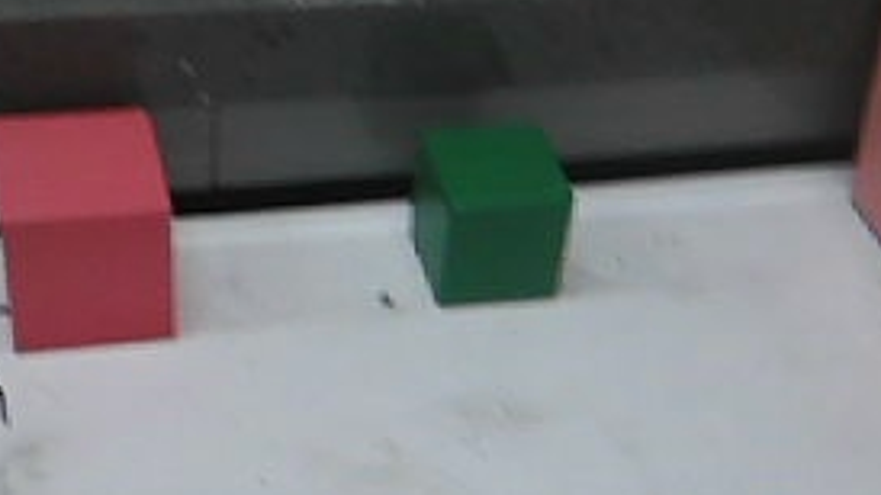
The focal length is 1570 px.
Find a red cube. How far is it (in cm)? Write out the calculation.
Pixel: (85, 213)
Endpoints: (71, 113), (93, 340)
Apparent size = √((93 − 71)² + (340 − 113)²) = 228 px
Actual size ≈ 8.2 cm
Distance from the camera = focal length × actual size ÷ apparent size = 1570 × 8.2 ÷ 228 = 56.5 cm
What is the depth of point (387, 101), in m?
0.616
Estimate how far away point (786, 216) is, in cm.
65.8
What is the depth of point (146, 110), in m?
0.580
